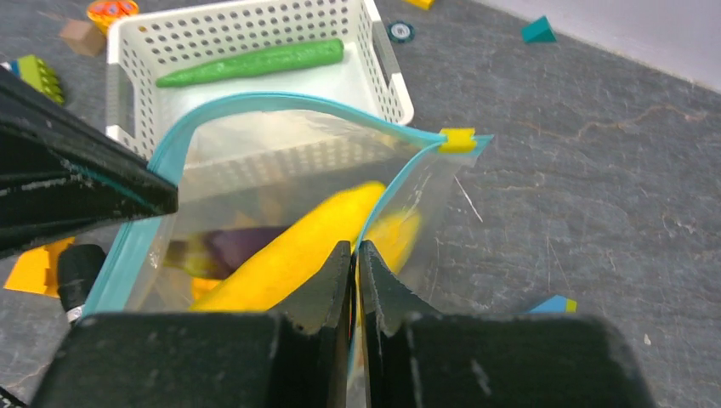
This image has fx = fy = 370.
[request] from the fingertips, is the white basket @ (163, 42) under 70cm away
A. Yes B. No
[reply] A. Yes
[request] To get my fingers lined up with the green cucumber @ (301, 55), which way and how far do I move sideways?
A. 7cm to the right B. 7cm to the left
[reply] B. 7cm to the left
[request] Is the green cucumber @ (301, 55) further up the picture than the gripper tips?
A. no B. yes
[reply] B. yes
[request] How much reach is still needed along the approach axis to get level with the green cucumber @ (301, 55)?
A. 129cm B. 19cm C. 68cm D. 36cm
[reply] D. 36cm
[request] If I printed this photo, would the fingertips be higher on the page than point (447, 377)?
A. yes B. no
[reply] A. yes
